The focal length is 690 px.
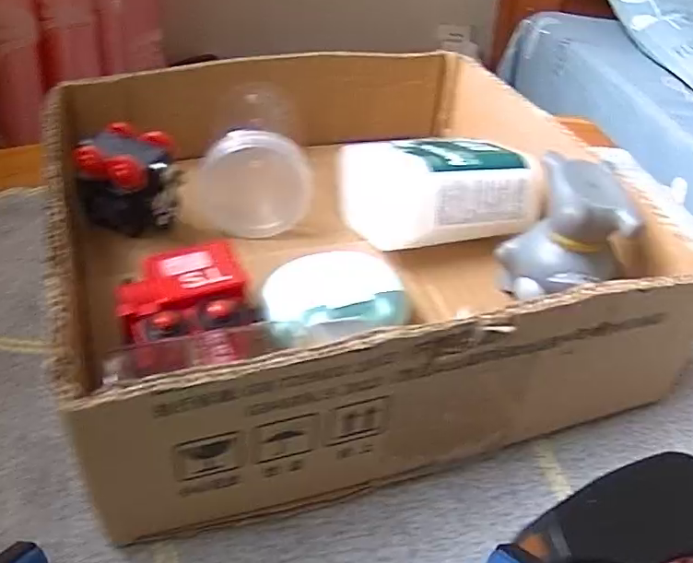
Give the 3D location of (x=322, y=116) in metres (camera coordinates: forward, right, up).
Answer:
(0.428, -0.014, 0.105)

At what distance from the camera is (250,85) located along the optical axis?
0.395 m

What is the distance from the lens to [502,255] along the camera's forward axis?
30.6cm

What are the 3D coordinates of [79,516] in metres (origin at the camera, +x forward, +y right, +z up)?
(0.222, -0.095, -0.082)

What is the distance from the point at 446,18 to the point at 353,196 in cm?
126.4

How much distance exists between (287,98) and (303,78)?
0.051ft

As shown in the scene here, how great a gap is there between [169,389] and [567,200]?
0.567 ft

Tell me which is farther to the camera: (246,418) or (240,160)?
(240,160)

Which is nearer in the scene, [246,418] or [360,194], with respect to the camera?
[246,418]

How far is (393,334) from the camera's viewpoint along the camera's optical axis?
199mm

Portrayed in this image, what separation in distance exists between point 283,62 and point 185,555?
28.7 cm

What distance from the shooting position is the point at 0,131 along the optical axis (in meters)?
0.698

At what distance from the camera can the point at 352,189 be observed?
0.342 metres

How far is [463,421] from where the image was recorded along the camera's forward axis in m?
0.241

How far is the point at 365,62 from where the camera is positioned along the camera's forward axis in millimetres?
415

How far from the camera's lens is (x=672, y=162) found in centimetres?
90.3

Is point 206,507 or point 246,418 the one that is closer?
point 246,418

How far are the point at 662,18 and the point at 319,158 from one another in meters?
1.032

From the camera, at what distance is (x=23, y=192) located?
0.385 meters

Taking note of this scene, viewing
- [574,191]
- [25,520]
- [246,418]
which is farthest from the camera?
[574,191]

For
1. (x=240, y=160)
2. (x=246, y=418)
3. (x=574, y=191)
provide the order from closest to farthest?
(x=246, y=418)
(x=574, y=191)
(x=240, y=160)

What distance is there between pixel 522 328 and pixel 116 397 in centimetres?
12.8

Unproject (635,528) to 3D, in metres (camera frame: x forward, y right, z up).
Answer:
(0.185, 0.089, -0.071)
